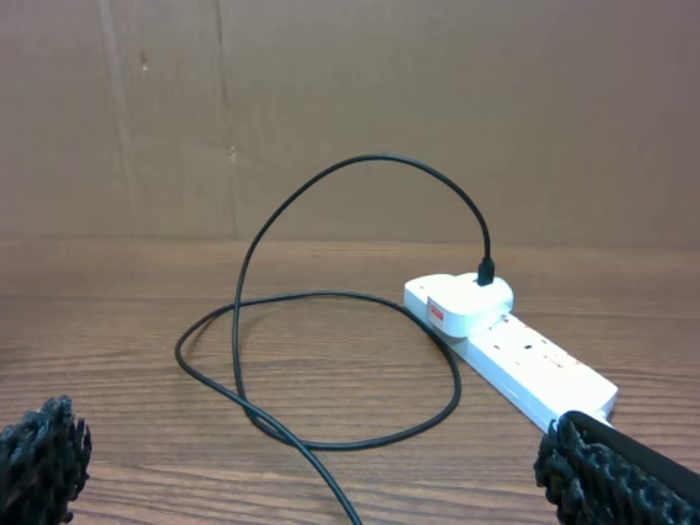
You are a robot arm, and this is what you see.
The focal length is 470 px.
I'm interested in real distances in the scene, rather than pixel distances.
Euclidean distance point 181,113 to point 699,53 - 60 centimeters.
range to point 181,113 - 58 centimeters.
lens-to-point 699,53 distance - 53 centimeters.
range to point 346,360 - 41 centimeters.
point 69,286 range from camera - 52 centimeters.
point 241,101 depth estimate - 57 centimeters.
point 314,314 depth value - 48 centimeters.
